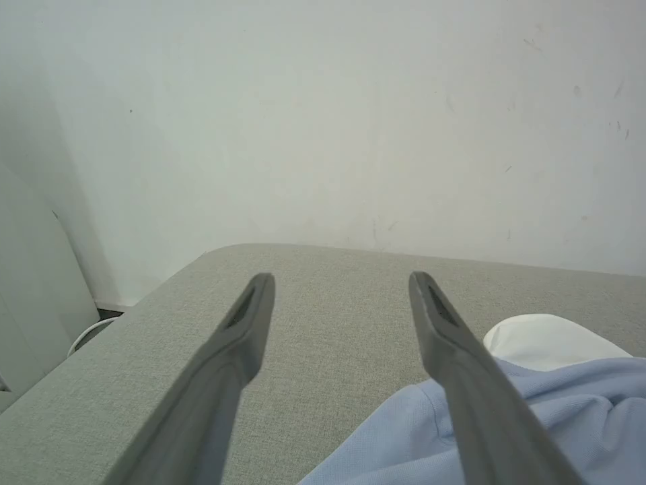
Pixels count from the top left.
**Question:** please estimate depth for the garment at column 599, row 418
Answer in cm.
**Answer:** 18.1 centimeters

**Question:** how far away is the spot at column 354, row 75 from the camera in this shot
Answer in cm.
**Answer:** 57.9 centimeters

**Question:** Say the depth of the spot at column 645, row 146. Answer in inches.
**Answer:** 19.4 inches

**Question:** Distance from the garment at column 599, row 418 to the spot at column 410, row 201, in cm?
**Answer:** 50.3 centimeters

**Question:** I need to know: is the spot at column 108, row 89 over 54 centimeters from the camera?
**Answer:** yes

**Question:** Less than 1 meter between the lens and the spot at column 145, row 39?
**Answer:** yes

